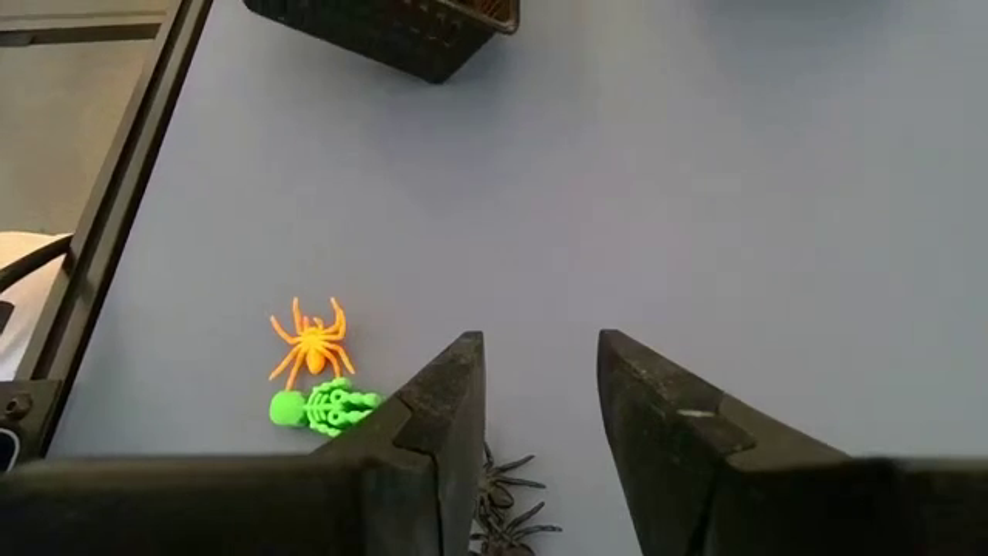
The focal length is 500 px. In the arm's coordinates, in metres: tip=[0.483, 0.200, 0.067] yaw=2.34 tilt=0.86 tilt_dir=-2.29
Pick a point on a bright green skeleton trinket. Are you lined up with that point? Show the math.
Bright green skeleton trinket: at (334, 408)
Going straight down, the gripper lands at: (542, 423)
Error right in the image ~ -0.067 m
Error up in the image ~ 0.003 m
Image right, in the arm's axes = (cos(yaw), sin(yaw)) = (cos(2.34), sin(2.34)) = (-0.696, 0.718)
Image up, in the arm's axes = (-sin(yaw), cos(yaw)) = (-0.718, -0.696)
Move = error right * image right + error up * image up = -0.067 * (-0.696, 0.718) + 0.003 * (-0.718, -0.696) = (0.044, -0.050) m
Target = tip + move = (0.483, 0.200) + (0.044, -0.050) = (0.527, 0.150) m
Length of the move = sqrt(0.044**2 + (-0.050)**2) = 0.067 m
Lined up (within 0.02 m)? 0.067 >= 0.02, so no
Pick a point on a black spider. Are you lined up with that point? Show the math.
Black spider: at (502, 535)
Going straight down, the gripper lands at: (542, 423)
Error right in the image ~ -0.014 m
Error up in the image ~ -0.033 m
Image right, in the arm's axes = (cos(yaw), sin(yaw)) = (cos(2.34), sin(2.34)) = (-0.696, 0.718)
Image up, in the arm's axes = (-sin(yaw), cos(yaw)) = (-0.718, -0.696)
Move = error right * image right + error up * image up = -0.014 * (-0.696, 0.718) + (-0.033) * (-0.718, -0.696) = (0.033, 0.013) m
Target = tip + move = (0.483, 0.200) + (0.033, 0.013) = (0.516, 0.213) m
Length of the move = sqrt(0.033**2 + 0.013**2) = 0.035 m
Lined up (within 0.02 m)? 0.035 >= 0.02, so no
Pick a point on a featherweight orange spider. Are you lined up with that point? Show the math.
Featherweight orange spider: at (314, 349)
Going straight down, the gripper lands at: (542, 423)
Error right in the image ~ -0.077 m
Error up in the image ~ 0.024 m
Image right, in the arm's axes = (cos(yaw), sin(yaw)) = (cos(2.34), sin(2.34)) = (-0.696, 0.718)
Image up, in the arm's axes = (-sin(yaw), cos(yaw)) = (-0.718, -0.696)
Move = error right * image right + error up * image up = -0.077 * (-0.696, 0.718) + 0.024 * (-0.718, -0.696) = (0.036, -0.072) m
Target = tip + move = (0.483, 0.200) + (0.036, -0.072) = (0.519, 0.128) m
Length of the move = sqrt(0.036**2 + (-0.072)**2) = 0.080 m
Lined up (within 0.02 m)? 0.080 >= 0.02, so no
